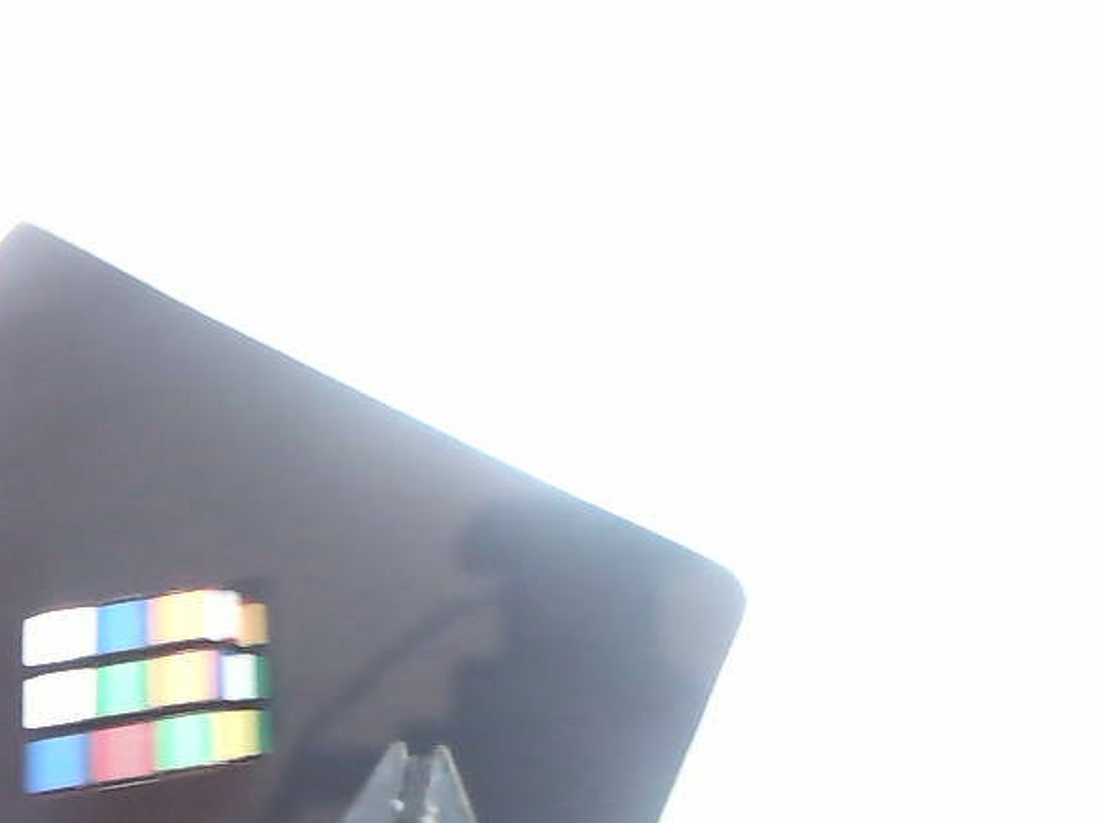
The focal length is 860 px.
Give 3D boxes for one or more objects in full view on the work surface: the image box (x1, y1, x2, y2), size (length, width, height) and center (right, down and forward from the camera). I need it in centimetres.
- colorful Rubik's cube: [21, 588, 270, 793], [6.4, 5.5, 5.9], [-13.4, 9.6, 28.8] cm

